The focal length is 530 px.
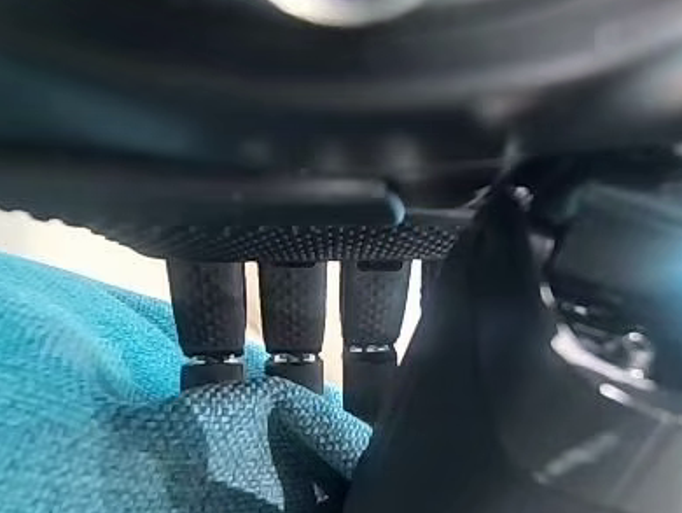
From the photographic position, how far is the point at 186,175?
0.07m

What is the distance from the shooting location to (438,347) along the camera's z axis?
76 millimetres

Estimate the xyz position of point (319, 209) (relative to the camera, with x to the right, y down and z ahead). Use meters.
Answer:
(-0.003, -0.006, 0.073)

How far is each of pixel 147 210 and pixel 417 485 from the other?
55mm

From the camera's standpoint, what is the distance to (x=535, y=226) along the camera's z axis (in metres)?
0.07

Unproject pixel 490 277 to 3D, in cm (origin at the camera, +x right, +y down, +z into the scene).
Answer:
(2.0, 0.3, 7.0)

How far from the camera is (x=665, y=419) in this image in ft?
0.19

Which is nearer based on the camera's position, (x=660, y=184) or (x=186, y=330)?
(x=660, y=184)

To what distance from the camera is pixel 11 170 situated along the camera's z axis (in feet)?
0.21

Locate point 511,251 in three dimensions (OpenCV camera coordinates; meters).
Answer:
(0.022, -0.001, 0.068)

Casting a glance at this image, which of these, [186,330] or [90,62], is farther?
[186,330]

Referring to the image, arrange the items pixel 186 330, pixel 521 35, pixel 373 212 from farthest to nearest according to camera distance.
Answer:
pixel 186 330, pixel 373 212, pixel 521 35

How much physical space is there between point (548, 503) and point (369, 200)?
0.147 feet

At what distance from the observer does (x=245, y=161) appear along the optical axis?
0.07m

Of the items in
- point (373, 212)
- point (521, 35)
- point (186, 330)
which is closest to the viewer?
point (521, 35)

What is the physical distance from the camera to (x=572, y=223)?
6.6cm

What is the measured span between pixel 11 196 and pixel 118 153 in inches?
0.67

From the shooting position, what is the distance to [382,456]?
8.4 centimetres

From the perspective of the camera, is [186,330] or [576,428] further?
[186,330]

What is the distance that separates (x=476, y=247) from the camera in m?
0.07
